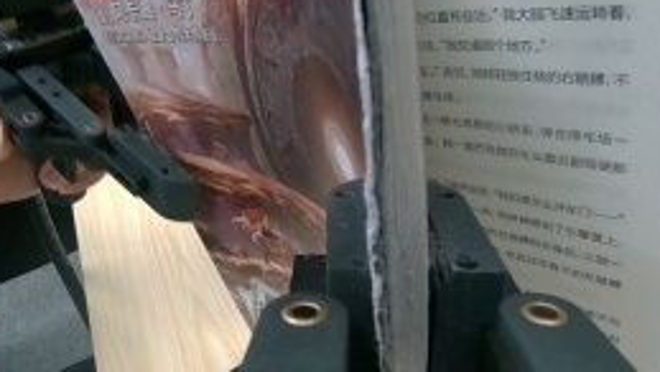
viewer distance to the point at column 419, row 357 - 7.9 centimetres.
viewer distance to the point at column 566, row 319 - 6.9 centimetres.
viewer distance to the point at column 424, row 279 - 7.6 centimetres.
